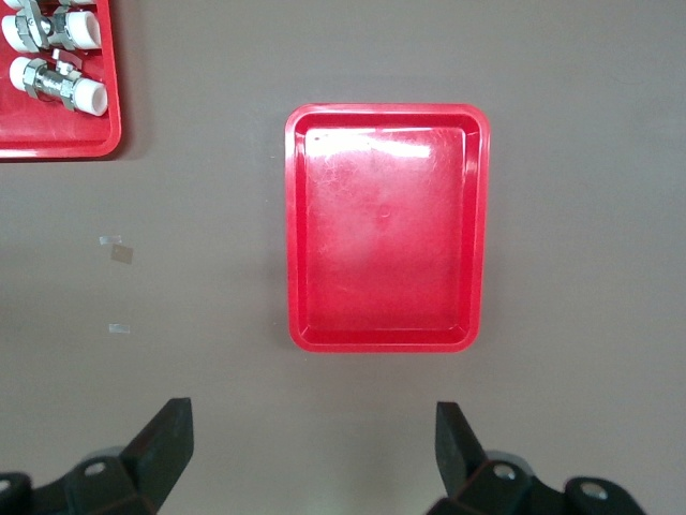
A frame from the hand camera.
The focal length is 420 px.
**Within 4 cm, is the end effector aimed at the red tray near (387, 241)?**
no

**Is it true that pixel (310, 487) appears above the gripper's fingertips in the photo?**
no

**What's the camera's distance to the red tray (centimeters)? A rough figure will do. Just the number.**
59

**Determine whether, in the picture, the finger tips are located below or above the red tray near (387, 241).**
below

